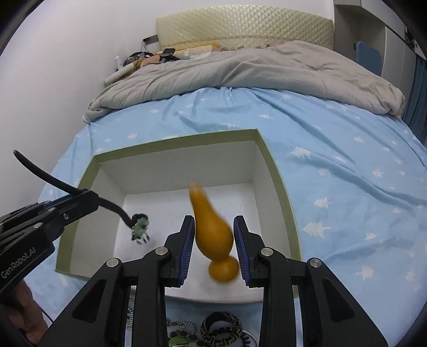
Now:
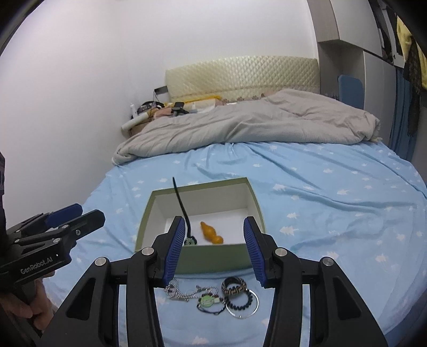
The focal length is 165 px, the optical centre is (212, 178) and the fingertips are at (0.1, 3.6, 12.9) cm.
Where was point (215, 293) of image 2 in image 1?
[191, 332]
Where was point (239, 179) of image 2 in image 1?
[243, 132]
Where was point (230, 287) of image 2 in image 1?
[216, 329]
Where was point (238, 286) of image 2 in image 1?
[229, 327]
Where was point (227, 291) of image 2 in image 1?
[209, 336]
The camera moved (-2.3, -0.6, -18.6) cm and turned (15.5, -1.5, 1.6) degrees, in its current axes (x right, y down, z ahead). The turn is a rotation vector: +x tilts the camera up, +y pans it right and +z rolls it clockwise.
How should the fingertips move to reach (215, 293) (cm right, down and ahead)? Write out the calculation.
Match in image 1: (191, 332)
Lens distortion: too large to triangulate
Estimated depth ≈ 26.9 cm
Right of the camera ≈ 0.6 cm
Down from the camera ≈ 22.9 cm
Offset = (right, down, depth) − fingertips = (0.6, 22.9, 26.9) − (0.1, 3.6, 12.9) = (0.5, 19.3, 14.0) cm
Would the fingertips close on that exact spot? no
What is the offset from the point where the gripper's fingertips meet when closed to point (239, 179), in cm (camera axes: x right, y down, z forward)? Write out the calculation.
Match in image 1: (243, 132)
Lens distortion: small
Corrected for the turn = (243, 132) rotated by (-15.5, 1.5, -1.6) degrees = (246, 177)
Shift in x = 246 − 239 = 7 px, too small to triangulate
Estimated depth ≈ 38.6 cm
Right of the camera ≈ 6.5 cm
Down from the camera ≈ 0.4 cm
Offset = (right, down, depth) − fingertips = (6.5, 0.4, 38.6) − (0.1, 3.6, 12.9) = (6.4, -3.2, 25.7) cm
Would the fingertips close on that exact spot? no
